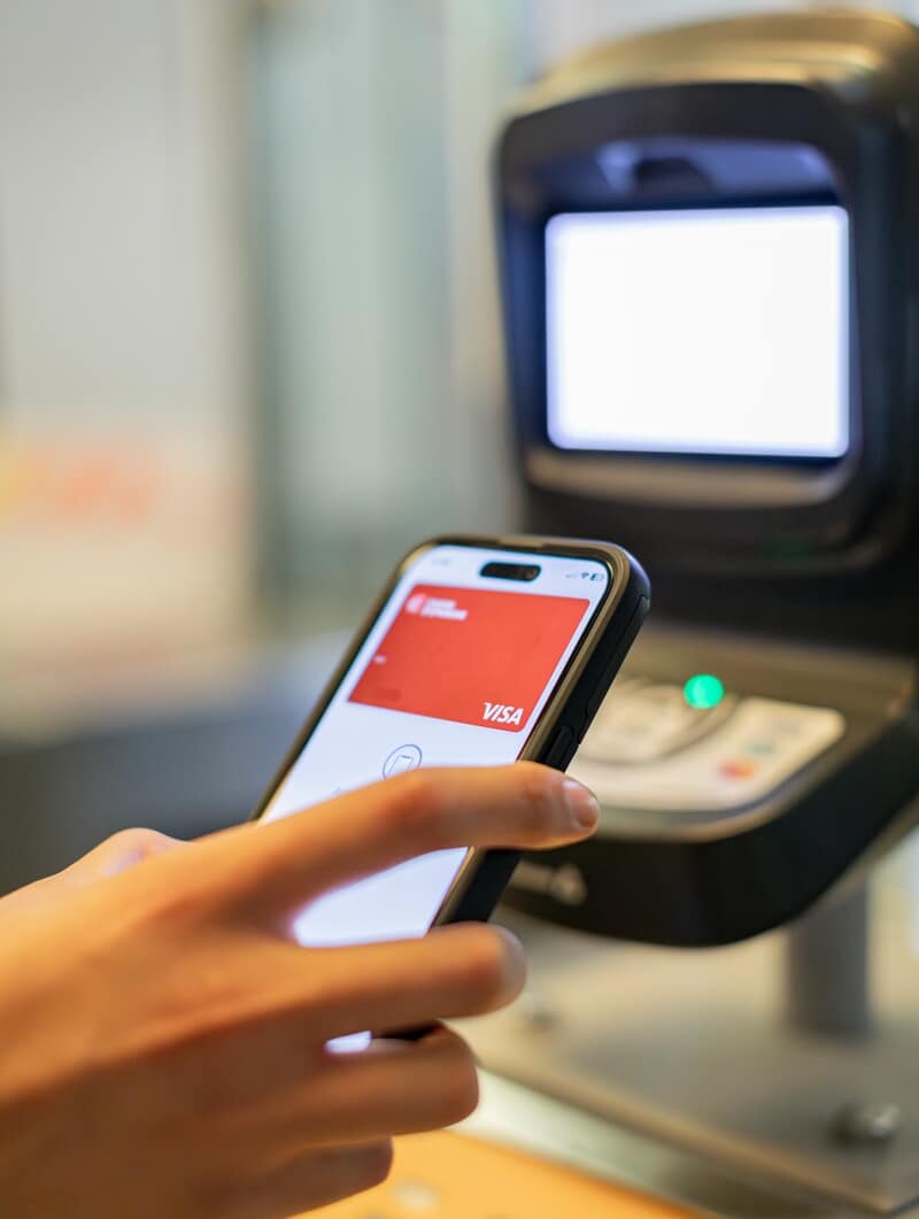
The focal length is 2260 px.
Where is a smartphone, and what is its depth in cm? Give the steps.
Position in the image: (460, 706)
Edges: (302, 943), (570, 541)
Span in pixels = √((570 − 302)² + (943 − 541)²) = 483 px
Physical span ≈ 13.9 cm
Distance = focal length × physical span / span in pixels = 2260 × 13.9 / 483 = 65.0 cm
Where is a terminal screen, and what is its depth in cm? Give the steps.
Position in the image: (700, 332)
Edges: (546, 326), (846, 337)
Span in pixels = √((846 − 546)² + (337 − 326)²) = 300 px
Physical span ≈ 10.4 cm
Distance = focal length × physical span / span in pixels = 2260 × 10.4 / 300 = 78.3 cm
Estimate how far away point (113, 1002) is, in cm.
53.2
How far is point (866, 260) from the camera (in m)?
0.720
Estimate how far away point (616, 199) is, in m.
0.807
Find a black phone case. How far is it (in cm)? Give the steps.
Position in the image: (556, 711)
Edges: (435, 923), (618, 546)
Span in pixels = √((618 − 435)² + (923 − 546)²) = 419 px
Physical span ≈ 11.4 cm
Distance = focal length × physical span / span in pixels = 2260 × 11.4 / 419 = 61.5 cm
